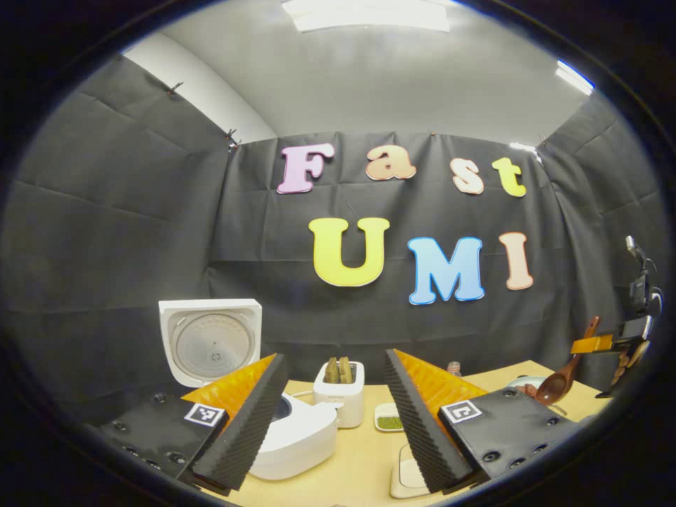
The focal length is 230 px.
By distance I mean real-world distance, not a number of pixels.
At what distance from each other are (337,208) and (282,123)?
264.0 centimetres

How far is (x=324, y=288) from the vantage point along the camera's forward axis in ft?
3.071

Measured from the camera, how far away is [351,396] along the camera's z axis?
1.507 ft

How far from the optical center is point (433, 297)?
88.3 centimetres

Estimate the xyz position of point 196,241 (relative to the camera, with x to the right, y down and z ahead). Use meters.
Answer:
(-0.695, -0.072, 0.944)

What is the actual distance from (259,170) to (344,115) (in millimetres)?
2080

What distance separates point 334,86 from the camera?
1.943m

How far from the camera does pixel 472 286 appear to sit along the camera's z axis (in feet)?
2.856

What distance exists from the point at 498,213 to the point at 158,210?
1.594 meters

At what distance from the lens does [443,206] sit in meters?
0.960

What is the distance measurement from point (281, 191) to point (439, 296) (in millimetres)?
952

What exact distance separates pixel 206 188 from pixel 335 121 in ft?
7.815

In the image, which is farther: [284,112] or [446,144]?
[284,112]

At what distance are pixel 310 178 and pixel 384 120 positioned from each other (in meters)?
2.197

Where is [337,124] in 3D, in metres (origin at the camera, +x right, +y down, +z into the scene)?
(0.004, -2.036, 2.661)

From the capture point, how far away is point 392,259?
93.5 centimetres

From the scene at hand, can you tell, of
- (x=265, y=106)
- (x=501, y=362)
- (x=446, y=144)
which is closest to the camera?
(x=501, y=362)

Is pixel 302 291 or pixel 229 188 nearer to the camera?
pixel 302 291

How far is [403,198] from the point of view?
99.6 centimetres

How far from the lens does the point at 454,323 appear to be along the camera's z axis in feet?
2.805

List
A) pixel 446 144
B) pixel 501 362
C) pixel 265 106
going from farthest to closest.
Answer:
pixel 265 106
pixel 446 144
pixel 501 362

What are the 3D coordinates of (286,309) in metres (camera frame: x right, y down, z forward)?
(-0.225, 0.276, 0.931)

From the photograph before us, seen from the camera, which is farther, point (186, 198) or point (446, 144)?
point (446, 144)
